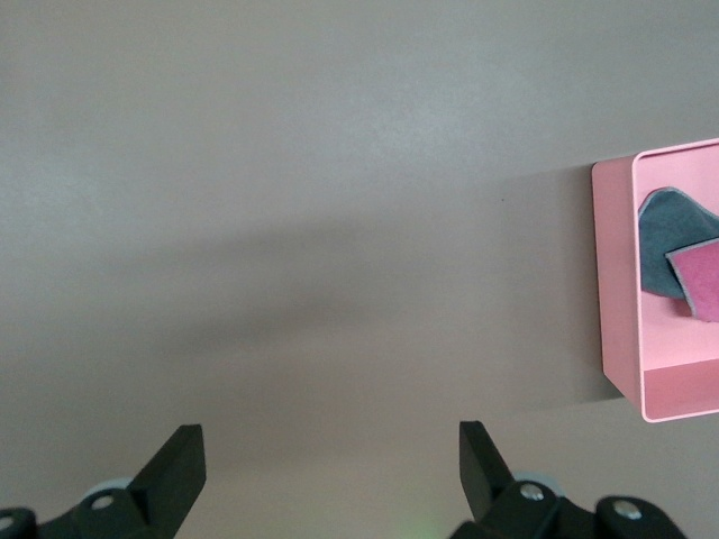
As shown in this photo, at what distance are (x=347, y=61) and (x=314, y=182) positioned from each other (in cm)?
14.9

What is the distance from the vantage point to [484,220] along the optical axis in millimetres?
562

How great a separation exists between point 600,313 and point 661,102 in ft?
0.906

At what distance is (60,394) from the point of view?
24.13 inches

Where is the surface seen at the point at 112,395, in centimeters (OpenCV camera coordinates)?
(-35.6, 17.8, 61.4)

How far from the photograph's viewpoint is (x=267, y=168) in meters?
0.545

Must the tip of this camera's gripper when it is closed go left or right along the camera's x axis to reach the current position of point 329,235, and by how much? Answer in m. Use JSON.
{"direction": "left", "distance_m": 0.032}

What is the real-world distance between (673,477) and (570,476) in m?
0.157

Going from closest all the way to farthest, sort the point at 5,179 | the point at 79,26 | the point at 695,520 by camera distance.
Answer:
the point at 79,26 → the point at 5,179 → the point at 695,520

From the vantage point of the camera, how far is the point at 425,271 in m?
0.576

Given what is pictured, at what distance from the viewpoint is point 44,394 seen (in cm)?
61.2

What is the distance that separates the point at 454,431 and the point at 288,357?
264mm

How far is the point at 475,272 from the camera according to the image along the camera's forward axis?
1.893ft

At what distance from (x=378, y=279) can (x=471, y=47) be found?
11.97 inches

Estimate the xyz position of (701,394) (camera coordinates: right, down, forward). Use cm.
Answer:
(43.6, 15.9, 55.3)

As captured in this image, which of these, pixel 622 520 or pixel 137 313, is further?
pixel 137 313

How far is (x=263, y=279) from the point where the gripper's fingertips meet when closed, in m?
0.433

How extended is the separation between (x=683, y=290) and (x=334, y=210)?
46.1 centimetres

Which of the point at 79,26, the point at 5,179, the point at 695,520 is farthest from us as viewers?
the point at 695,520

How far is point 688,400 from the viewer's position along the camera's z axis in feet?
1.799

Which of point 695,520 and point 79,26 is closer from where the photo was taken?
point 79,26

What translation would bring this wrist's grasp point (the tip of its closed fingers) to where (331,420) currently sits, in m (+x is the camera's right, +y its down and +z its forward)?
(-0.033, 0.155, 0.461)

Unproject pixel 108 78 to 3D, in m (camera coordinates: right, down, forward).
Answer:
(-0.306, -0.233, 0.519)

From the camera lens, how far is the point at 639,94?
20.78 inches

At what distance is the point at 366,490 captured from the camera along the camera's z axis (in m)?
0.652

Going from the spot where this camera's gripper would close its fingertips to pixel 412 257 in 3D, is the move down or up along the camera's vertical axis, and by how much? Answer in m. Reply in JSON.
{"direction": "up", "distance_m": 0.078}

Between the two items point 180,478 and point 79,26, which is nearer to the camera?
point 180,478
